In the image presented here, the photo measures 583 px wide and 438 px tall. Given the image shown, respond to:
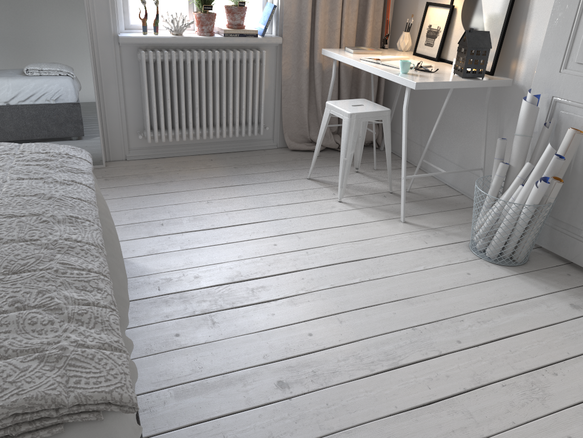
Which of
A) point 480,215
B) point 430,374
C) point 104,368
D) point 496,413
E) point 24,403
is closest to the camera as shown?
point 24,403

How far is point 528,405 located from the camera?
5.53 feet

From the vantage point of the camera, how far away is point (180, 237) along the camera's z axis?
2567 millimetres

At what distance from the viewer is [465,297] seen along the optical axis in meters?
2.23

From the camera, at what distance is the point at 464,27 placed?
3009 millimetres

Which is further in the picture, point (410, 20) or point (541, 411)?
point (410, 20)

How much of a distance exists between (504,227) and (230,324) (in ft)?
4.61

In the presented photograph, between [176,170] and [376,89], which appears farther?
[376,89]

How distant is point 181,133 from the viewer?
351 centimetres

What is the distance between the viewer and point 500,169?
253 centimetres

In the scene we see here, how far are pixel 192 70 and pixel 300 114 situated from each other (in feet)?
2.82

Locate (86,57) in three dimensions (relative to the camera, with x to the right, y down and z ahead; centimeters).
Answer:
(-125, -97, 308)

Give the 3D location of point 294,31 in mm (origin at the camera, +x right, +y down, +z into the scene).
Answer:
(22, -1289, 3513)

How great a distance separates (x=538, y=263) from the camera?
254cm

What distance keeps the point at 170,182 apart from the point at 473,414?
223 cm

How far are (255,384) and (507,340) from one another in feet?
3.31

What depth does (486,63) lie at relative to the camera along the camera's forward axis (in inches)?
106

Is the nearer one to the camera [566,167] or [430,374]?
[430,374]

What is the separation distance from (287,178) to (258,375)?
5.94 ft

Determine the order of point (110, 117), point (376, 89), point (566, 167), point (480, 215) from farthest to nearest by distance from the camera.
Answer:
point (376, 89) > point (110, 117) > point (480, 215) > point (566, 167)

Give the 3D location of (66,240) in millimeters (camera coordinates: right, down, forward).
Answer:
(-585, 62, 1311)

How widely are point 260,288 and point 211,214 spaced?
2.50ft

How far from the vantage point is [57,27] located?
117 inches
